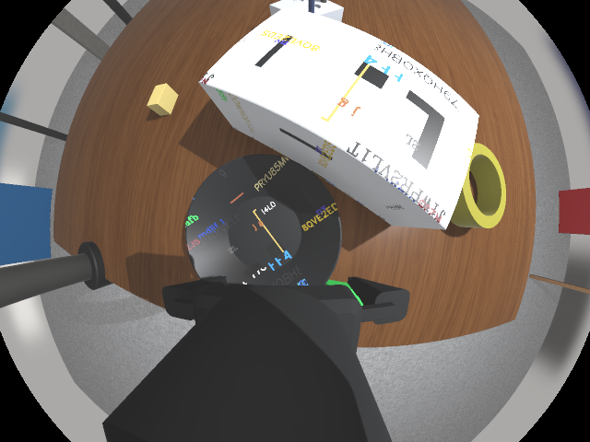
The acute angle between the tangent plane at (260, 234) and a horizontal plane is 0 degrees.
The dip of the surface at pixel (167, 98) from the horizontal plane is 90 degrees.
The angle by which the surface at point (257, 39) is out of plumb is 90 degrees.
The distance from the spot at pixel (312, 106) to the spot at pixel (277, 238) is 0.132 metres.
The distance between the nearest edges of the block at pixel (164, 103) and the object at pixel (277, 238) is 0.147 metres.
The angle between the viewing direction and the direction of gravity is 2 degrees.
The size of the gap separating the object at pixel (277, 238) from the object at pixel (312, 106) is 0.008 metres.
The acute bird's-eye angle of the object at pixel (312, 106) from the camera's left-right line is 32 degrees.
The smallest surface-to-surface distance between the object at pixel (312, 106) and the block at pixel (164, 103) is 0.113 metres.
